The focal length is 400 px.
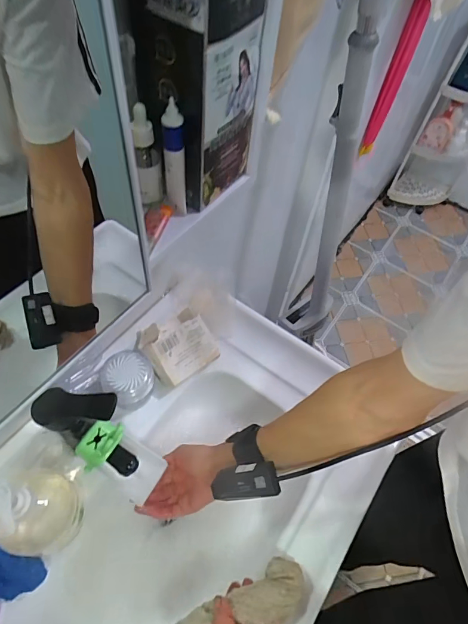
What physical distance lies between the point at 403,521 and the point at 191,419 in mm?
415

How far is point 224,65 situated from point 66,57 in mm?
251

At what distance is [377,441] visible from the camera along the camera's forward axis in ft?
1.22

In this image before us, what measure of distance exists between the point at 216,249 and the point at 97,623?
2.519 ft

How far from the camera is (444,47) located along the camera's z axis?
1347mm

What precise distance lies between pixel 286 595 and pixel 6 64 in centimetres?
61.7

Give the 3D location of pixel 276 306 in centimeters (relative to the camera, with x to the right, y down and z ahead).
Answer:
(14.5, -2.0, 136.8)

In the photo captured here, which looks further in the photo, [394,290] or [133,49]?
[394,290]

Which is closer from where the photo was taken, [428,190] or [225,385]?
[225,385]

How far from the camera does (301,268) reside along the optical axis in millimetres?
1294

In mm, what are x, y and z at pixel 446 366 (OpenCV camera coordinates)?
(160, 41, 297)

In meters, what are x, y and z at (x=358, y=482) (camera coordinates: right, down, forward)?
(0.162, 0.223, 0.515)

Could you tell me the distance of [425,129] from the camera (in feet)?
5.59

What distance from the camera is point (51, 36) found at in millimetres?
412

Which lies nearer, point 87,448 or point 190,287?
point 87,448

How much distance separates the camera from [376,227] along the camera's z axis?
1.93 meters

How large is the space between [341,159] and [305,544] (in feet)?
1.86

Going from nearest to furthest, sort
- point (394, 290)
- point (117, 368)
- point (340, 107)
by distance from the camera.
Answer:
point (117, 368) → point (340, 107) → point (394, 290)

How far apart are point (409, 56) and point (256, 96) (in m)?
0.80

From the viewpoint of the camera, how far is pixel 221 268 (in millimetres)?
1092

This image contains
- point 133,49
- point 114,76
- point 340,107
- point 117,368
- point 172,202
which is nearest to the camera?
point 114,76

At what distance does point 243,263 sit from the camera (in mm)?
1127

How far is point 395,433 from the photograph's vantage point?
36.5 cm
